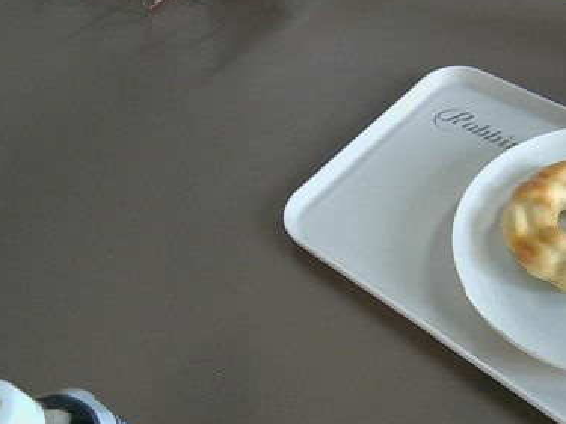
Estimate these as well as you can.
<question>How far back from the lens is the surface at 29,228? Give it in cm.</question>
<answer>59.9 cm.</answer>
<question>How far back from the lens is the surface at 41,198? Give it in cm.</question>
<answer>62.1 cm.</answer>
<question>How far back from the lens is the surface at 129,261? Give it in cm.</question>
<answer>55.1 cm.</answer>
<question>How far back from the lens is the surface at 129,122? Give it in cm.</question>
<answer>66.0 cm.</answer>
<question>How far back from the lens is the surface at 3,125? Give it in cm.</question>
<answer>69.7 cm.</answer>
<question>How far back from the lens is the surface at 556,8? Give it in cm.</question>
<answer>62.9 cm.</answer>
